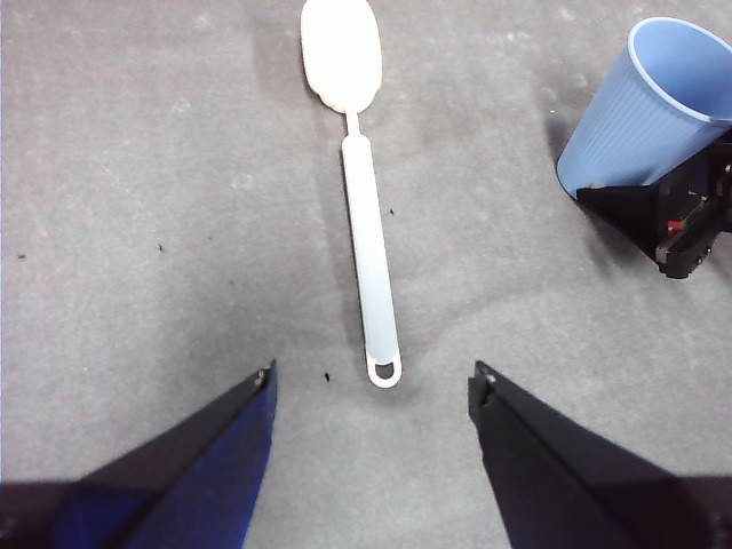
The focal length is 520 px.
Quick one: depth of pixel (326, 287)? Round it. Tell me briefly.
The depth is 31 centimetres.
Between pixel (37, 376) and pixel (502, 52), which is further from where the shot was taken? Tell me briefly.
The more distant is pixel (502, 52).
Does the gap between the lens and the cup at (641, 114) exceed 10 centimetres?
Yes.
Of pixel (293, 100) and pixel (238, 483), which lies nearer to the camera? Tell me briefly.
Pixel (238, 483), it seems.
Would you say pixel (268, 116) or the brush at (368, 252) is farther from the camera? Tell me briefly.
The more distant is pixel (268, 116).
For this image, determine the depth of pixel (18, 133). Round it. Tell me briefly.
I'd say 32 centimetres.
